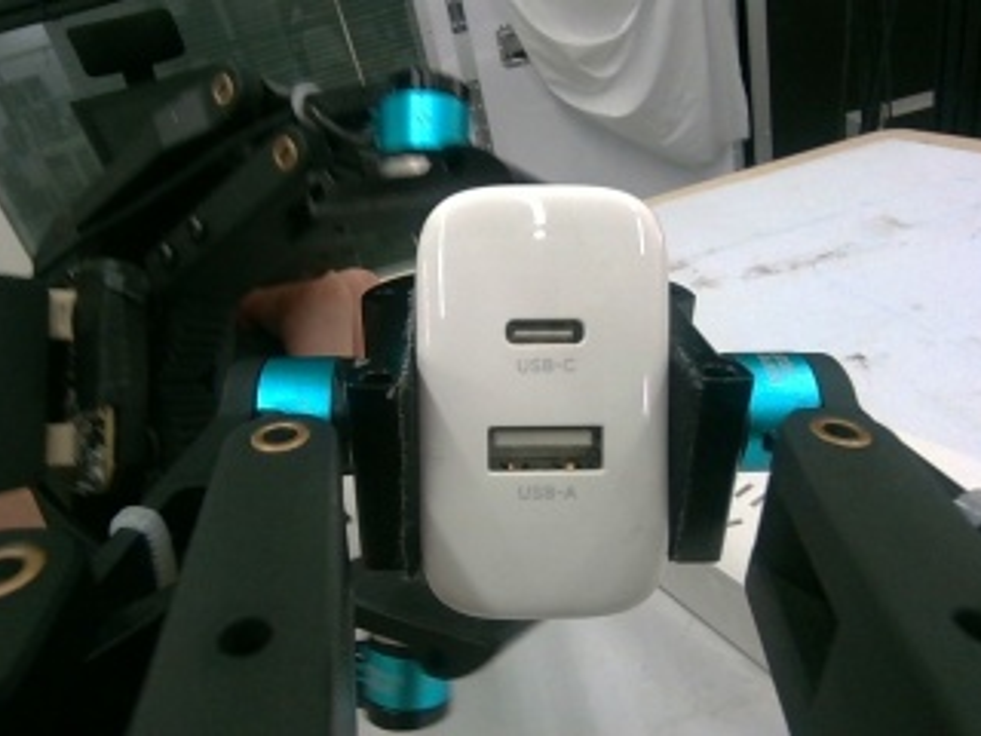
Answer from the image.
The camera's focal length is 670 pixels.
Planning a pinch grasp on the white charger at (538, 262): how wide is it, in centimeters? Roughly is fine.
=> ~3 centimeters
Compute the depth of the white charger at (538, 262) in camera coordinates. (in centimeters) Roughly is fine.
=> ~9 centimeters
